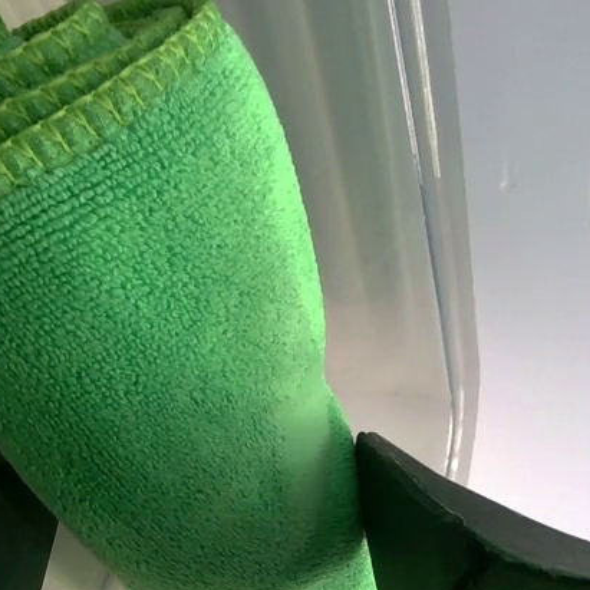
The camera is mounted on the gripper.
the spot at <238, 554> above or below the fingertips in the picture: below
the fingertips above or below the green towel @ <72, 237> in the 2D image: below
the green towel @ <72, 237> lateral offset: 0.014 metres to the left
